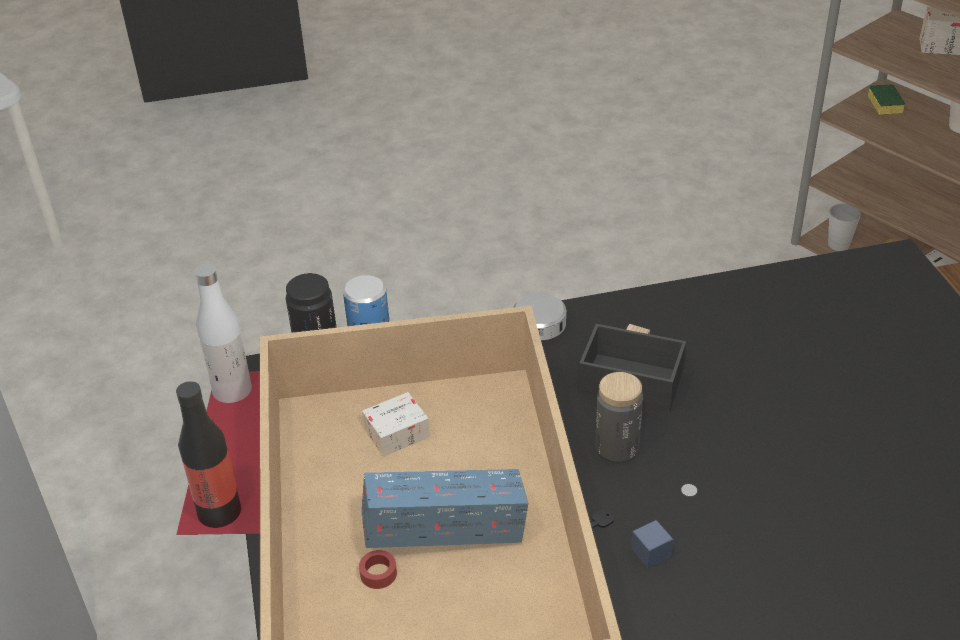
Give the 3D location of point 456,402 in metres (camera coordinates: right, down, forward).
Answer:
(-0.035, 0.123, 1.826)

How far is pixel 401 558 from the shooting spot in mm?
1606

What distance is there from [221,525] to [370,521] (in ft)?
0.789

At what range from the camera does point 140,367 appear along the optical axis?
9.339ft

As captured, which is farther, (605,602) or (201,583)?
(201,583)

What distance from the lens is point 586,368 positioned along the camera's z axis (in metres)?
1.802

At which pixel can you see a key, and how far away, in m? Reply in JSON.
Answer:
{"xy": [602, 519], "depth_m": 1.645}

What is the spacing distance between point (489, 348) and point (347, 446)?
25.9 cm

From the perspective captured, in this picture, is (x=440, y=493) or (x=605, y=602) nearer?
(x=605, y=602)

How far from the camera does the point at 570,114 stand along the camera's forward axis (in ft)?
11.957

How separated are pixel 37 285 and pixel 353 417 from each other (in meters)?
1.606

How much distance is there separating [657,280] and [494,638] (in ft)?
5.432

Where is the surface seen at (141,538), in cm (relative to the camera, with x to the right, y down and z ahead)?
(-68.0, 43.9, 245.5)

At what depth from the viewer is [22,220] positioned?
3316mm

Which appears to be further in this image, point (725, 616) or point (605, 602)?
point (725, 616)

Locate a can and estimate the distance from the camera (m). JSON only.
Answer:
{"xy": [546, 314], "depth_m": 1.926}

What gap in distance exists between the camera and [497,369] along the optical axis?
6.129 feet

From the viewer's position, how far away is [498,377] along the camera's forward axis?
186.5 cm

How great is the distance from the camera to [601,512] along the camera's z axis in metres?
1.655
